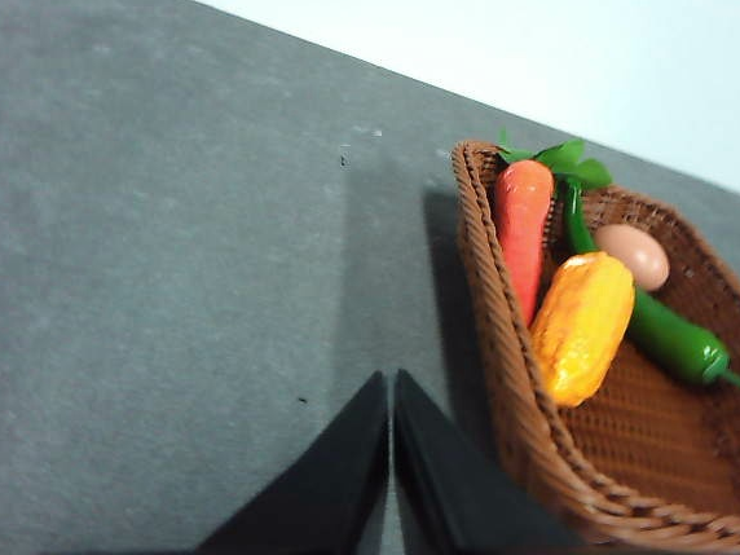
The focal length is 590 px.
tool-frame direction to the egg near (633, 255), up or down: down
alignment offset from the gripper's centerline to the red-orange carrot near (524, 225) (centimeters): right: 8.3, down: 4.7
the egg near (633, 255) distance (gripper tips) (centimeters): 33.8
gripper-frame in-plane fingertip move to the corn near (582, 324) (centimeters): right: 9.4, down: 6.9
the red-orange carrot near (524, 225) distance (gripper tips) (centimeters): 26.3
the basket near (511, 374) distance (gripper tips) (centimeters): 12.3
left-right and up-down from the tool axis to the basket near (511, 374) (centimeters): right: 4.7, down: 6.0
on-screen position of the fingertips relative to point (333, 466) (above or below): above
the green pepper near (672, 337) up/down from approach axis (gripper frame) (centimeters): down: 10.5
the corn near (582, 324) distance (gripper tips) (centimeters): 19.5
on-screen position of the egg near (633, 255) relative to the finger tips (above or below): above
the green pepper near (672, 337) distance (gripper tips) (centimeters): 28.6
